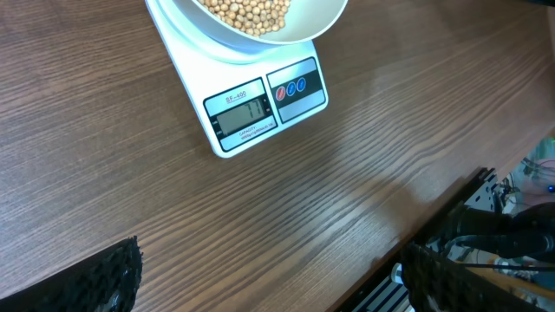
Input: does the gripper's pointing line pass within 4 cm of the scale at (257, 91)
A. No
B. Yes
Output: B
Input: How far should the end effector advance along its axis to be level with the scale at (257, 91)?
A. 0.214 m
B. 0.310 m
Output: A
